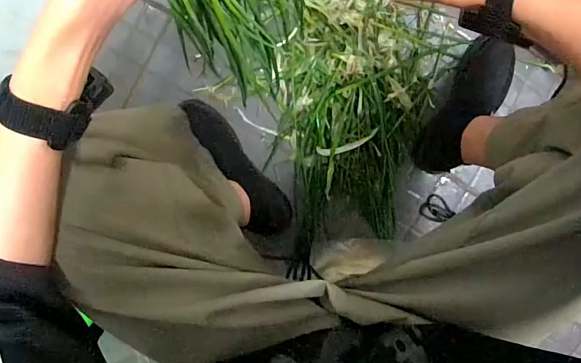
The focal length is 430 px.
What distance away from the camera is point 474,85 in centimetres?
72.7

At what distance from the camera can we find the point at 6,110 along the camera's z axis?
213mm

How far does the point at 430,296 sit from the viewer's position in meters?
0.38

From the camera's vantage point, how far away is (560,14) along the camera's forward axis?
23.7 cm

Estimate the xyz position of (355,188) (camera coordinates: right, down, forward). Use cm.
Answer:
(11.9, 1.4, 77.5)

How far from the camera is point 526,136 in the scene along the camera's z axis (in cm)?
40.5

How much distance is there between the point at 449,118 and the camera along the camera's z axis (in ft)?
2.45

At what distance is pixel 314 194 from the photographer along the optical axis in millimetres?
786

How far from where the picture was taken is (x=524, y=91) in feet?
2.47

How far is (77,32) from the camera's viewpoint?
210mm

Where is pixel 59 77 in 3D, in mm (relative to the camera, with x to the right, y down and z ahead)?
(-135, -59, 219)
